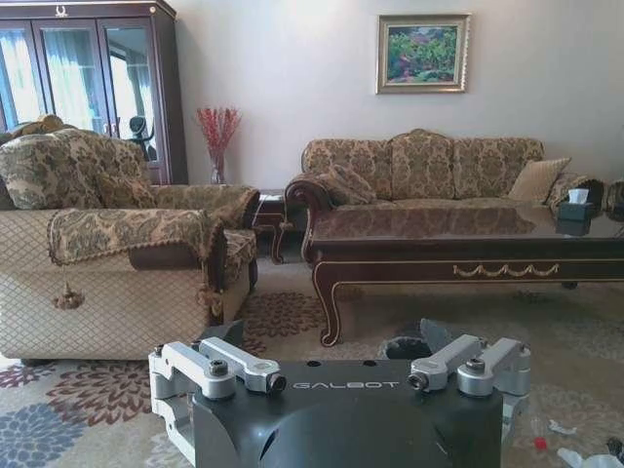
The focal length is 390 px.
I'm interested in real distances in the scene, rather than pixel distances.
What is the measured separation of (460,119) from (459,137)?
0.536 feet

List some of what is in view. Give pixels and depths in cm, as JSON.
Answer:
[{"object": "trash", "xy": [575, 454], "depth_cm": 108.1}, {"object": "table", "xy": [468, 244], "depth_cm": 160.3}, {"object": "bin", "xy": [405, 347], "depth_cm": 128.1}]

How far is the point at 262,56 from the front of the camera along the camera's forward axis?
339.6cm

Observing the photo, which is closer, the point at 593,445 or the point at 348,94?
the point at 593,445

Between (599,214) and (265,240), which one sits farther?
(265,240)

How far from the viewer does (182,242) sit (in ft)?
4.25

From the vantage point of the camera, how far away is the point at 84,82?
3.14m

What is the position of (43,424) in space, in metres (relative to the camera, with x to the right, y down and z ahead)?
(-0.902, 0.620, 1.273)

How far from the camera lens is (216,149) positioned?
3413 millimetres

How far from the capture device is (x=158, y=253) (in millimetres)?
1316

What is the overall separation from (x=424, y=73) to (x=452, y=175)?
94.5 centimetres

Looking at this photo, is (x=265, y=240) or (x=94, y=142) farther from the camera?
(x=265, y=240)

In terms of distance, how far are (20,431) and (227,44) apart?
3181 millimetres

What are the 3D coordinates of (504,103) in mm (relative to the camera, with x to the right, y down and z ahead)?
(1715, -1214, 3427)

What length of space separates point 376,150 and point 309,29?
121.7cm

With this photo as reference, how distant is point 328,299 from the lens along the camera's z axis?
5.617ft

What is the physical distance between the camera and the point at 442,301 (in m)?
2.24

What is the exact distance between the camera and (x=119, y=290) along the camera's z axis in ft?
4.86
